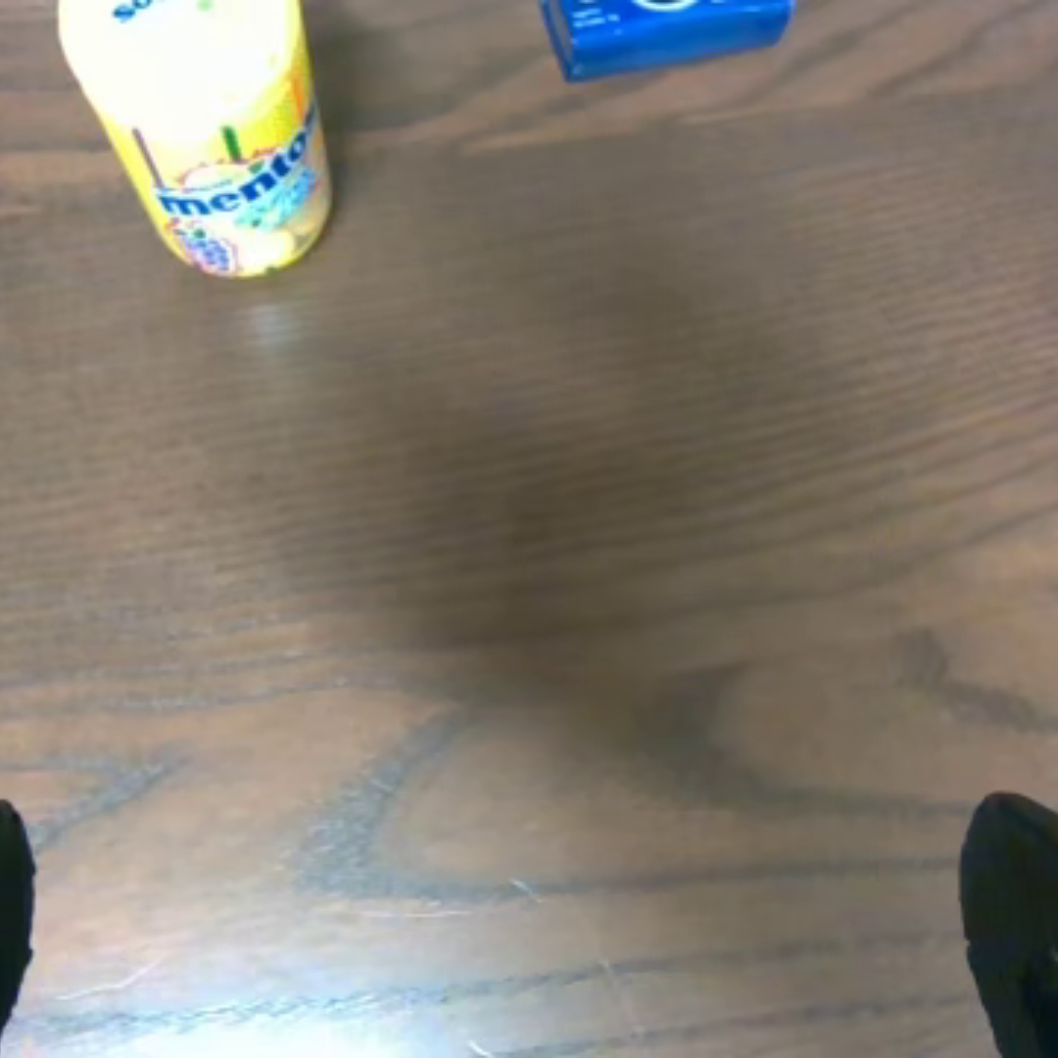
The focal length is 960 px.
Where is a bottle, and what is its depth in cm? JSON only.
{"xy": [192, 74], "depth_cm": 21.8}
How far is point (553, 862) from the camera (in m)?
0.253
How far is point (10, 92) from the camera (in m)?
0.317
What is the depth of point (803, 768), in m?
0.261
